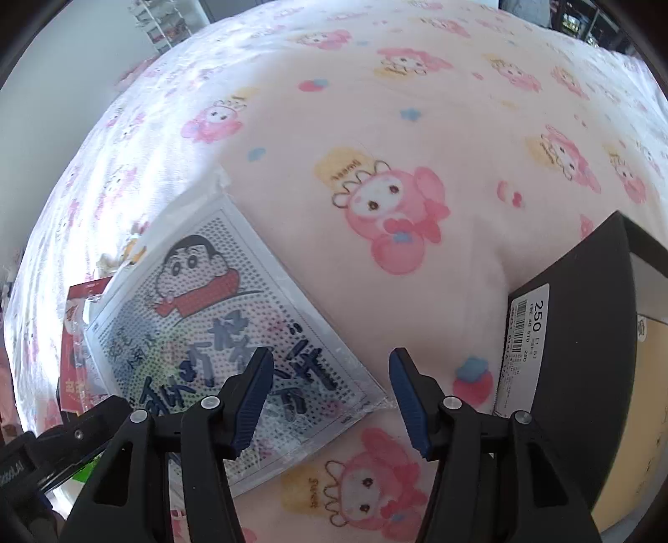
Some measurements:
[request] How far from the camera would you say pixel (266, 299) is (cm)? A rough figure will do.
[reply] 17 cm
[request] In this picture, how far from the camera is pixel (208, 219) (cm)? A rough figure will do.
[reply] 20 cm
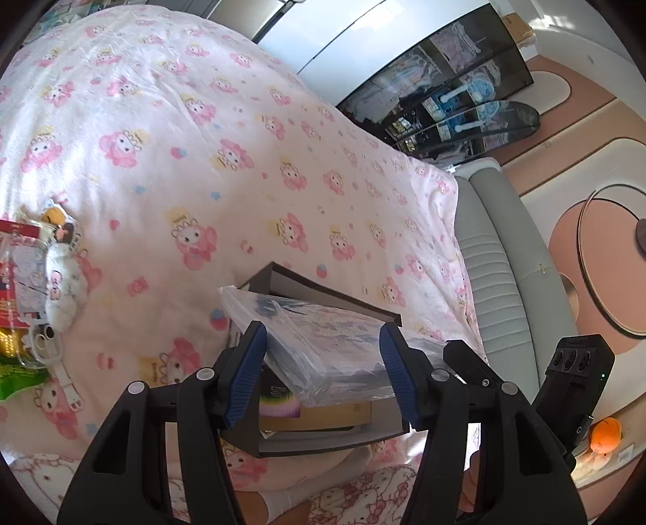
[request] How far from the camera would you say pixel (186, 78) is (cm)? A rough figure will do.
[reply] 42 cm
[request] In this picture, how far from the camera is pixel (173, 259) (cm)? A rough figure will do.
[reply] 30 cm
